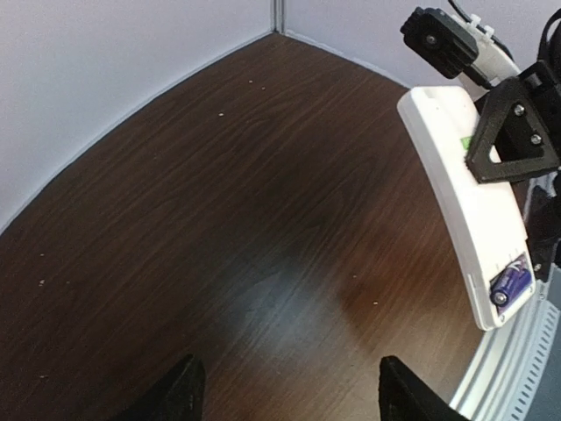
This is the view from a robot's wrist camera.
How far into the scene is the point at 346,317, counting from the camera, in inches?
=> 12.9 in
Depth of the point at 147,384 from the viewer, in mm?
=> 283 mm
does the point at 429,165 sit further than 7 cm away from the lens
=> Yes
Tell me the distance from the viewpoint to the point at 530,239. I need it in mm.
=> 360 mm
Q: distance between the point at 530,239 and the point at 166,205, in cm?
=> 56.7 cm
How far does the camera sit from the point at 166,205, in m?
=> 0.403 m
